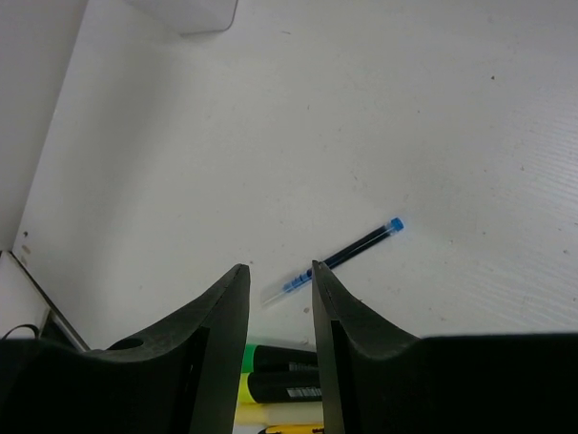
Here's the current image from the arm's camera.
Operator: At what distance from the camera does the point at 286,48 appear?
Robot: 0.350m
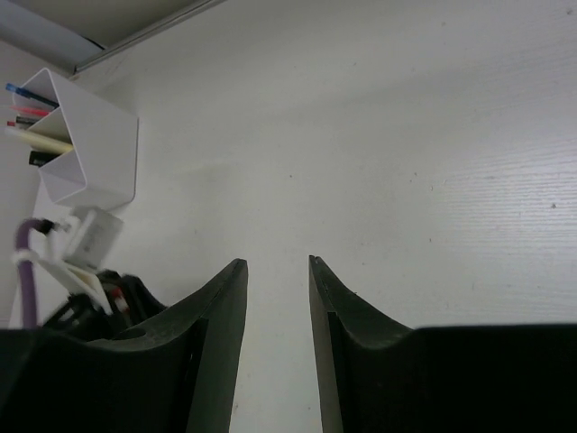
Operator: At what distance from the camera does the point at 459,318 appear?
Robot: 0.266m
